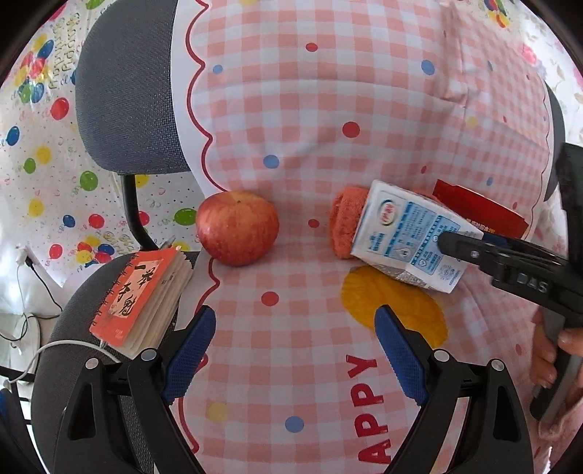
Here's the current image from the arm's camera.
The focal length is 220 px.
[request] distance camera point column 164, row 163
Tell me briefly.
[reply] It's about 192 mm away.
[request] Please compute the straight-line distance between point column 300, row 184 and point column 317, row 270. Tell me briefly.
[reply] 85 mm
[request] Looking at this photo, is point column 300, row 184 or point column 210, row 131 farther from where the picture was taken? Tell me briefly.
[reply] That's point column 300, row 184.
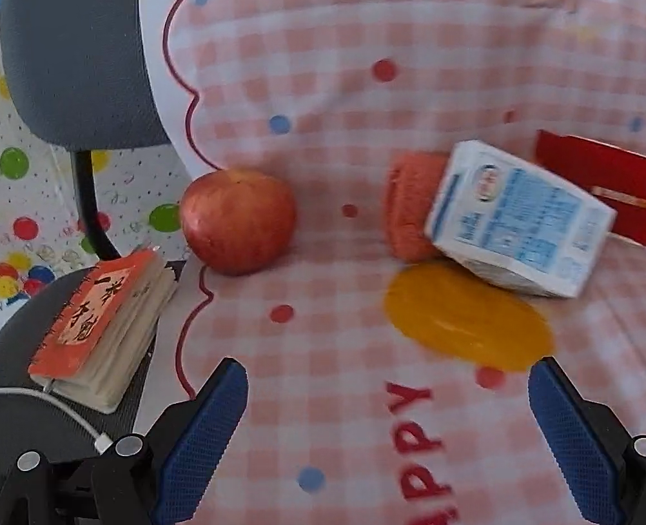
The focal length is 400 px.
[request] distance camera point column 95, row 80
Tell me briefly.
[reply] It's about 229 mm away.
[request] Please compute the straight-line distance between point column 224, row 225 and point column 100, row 333. Tell me briefly.
[reply] 102 mm
[request] Looking at this photo, is point column 224, row 225 or point column 438, row 468 farther from where the picture was taken? Tell me briefly.
[reply] That's point column 224, row 225.
